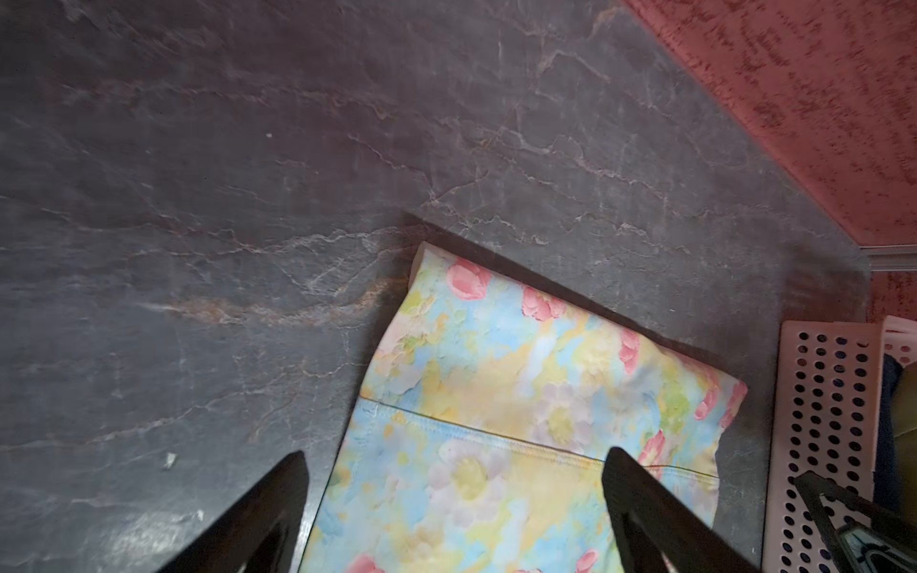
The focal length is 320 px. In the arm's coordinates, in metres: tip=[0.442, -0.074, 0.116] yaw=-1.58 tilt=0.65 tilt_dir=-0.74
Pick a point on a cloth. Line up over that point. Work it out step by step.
Cloth: pixel (507, 385)
Where the gripper would land: (379, 381)
Offset right in the image ~ 0.084 m
Offset up in the image ~ -0.012 m
Image right, in the arm's axes = (cos(yaw), sin(yaw)) = (cos(-1.58), sin(-1.58)) = (-0.009, -1.000)
Image up, in the arm's axes = (-sin(yaw), cos(yaw)) = (1.000, -0.009)
Move = offset right * image right + offset up * image up = 0.084 * (-0.009, -1.000) + (-0.012) * (1.000, -0.009) = (-0.013, -0.084) m
Goal = tip + move = (0.442, -0.074) + (-0.013, -0.084) = (0.429, -0.158) m
Length of the move = sqrt((-0.013)**2 + (-0.084)**2) = 0.085 m
Lined up to begin with (within 0.02 m)? 0.085 >= 0.02, so no
